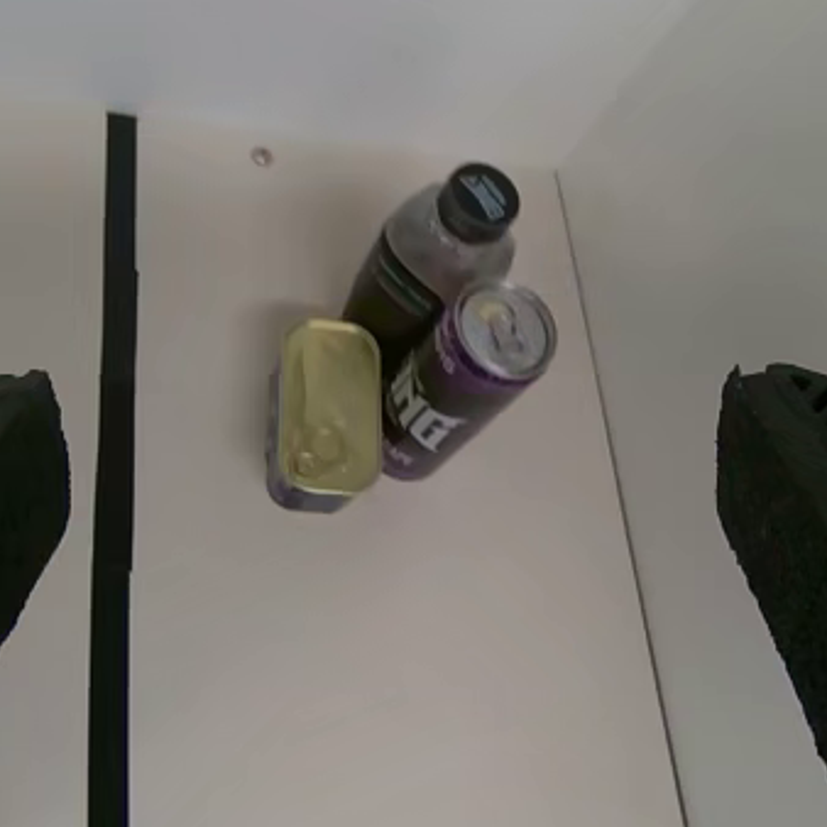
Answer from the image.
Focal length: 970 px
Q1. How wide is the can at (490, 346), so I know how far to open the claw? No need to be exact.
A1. Approximately 51 mm.

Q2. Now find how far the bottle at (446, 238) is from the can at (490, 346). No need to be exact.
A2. roughly 65 mm

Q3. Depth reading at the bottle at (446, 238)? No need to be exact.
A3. Roughly 487 mm.

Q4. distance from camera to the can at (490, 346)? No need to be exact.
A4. Close to 458 mm.

